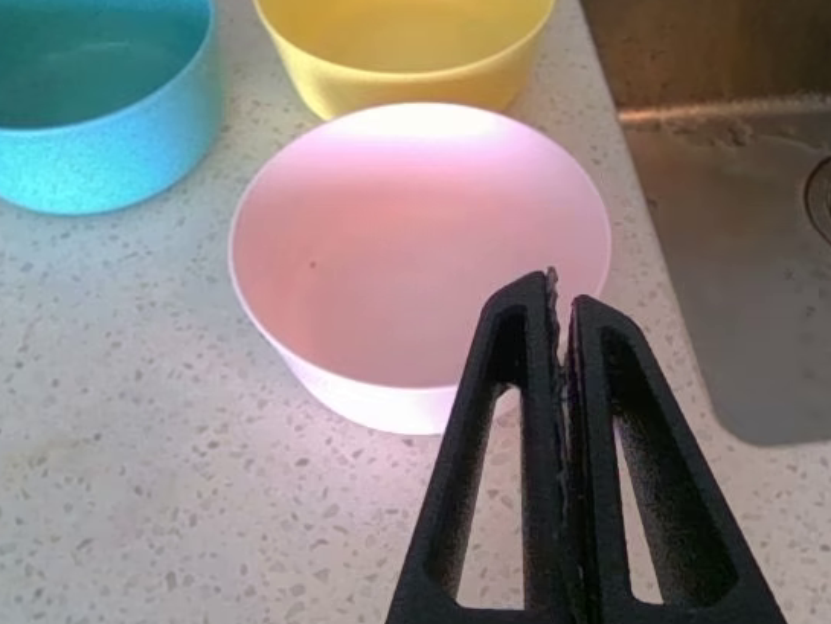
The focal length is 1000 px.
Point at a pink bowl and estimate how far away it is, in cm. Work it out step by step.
Location: (423, 202)
Endpoints: (283, 359), (537, 133)
Size in pixels = √((537 − 283)² + (359 − 133)²) = 340 px
True size ≈ 11.7 cm
Depth = focal length × true size / size in pixels = 1000 × 11.7 / 340 = 34.4 cm
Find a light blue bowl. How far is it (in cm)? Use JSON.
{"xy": [57, 49], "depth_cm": 41.8}
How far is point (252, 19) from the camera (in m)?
0.454
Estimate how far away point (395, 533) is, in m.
0.313
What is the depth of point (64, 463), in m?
0.324
